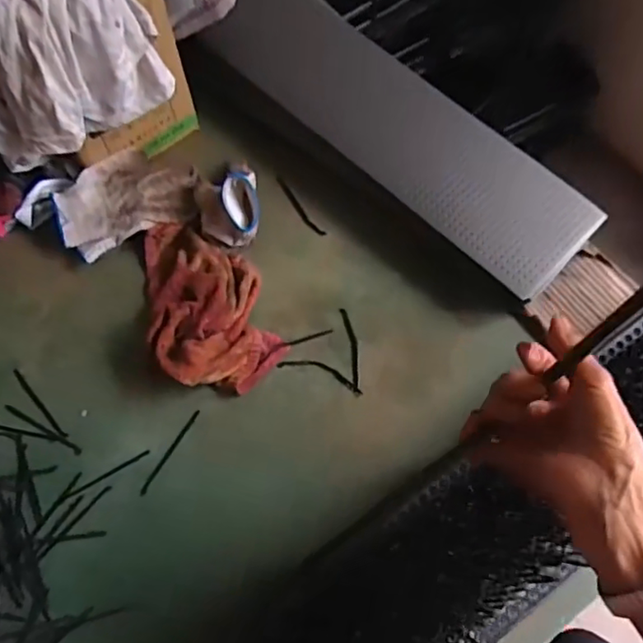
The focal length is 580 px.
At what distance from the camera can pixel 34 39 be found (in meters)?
0.580

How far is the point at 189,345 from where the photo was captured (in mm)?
634

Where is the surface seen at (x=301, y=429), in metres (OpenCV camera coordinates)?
(-0.023, 0.126, 0.652)

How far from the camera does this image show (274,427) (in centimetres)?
65.2

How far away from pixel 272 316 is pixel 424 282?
0.185 metres

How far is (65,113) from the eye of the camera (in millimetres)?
627

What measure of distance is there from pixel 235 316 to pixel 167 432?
0.152 meters

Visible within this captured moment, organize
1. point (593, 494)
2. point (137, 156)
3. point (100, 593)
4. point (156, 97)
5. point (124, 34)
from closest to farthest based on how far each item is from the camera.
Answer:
point (593, 494), point (100, 593), point (124, 34), point (156, 97), point (137, 156)

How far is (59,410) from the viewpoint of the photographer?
2.143 ft

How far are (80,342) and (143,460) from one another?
6.55 inches

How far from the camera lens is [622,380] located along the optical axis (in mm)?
533

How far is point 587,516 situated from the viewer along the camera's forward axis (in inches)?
12.36

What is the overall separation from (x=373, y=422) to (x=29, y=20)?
49.8 centimetres

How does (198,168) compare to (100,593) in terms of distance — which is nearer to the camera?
(100,593)

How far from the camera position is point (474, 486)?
47.1 cm

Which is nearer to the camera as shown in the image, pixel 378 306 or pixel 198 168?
pixel 378 306

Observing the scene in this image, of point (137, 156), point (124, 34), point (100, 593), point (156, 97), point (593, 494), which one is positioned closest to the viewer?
point (593, 494)

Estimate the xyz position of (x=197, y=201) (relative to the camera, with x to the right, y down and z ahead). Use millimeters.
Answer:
(-151, -138, 741)

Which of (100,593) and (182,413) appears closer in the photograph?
(100,593)

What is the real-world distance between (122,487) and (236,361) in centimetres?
18.7

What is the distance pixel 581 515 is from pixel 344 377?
369mm

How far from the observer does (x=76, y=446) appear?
0.634 metres

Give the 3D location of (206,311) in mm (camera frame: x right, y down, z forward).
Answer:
(-129, -6, 662)
